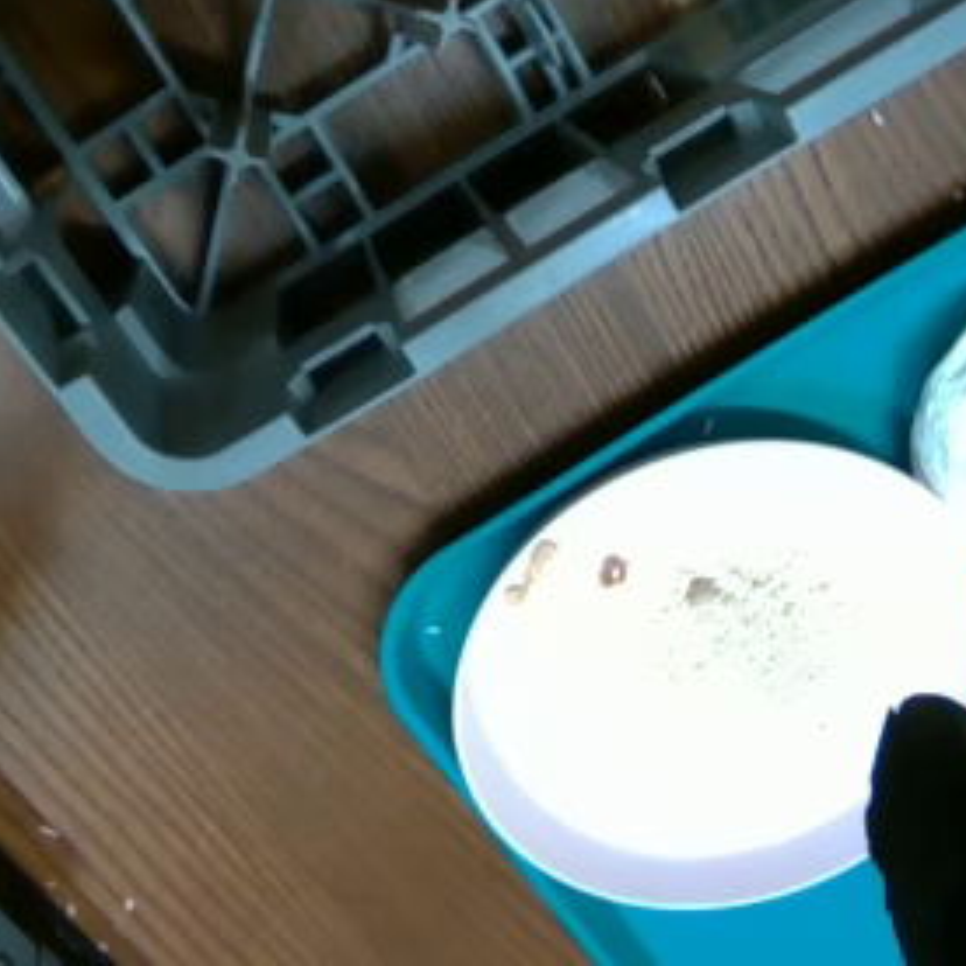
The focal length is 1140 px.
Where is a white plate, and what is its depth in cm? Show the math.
Location: (677, 691)
Opposite edges: (549, 869), (891, 470)
Span in the image = √((891 − 549)² + (869 − 470)²) = 526 px
Actual span ≈ 18.4 cm
Distance from the camera = focal length × actual span ÷ span in the image = 1140 × 18.4 ÷ 526 = 39.9 cm
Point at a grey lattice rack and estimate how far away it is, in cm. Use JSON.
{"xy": [204, 372], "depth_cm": 29.6}
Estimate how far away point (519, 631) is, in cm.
38.8
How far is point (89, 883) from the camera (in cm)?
42.2
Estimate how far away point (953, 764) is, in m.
0.084
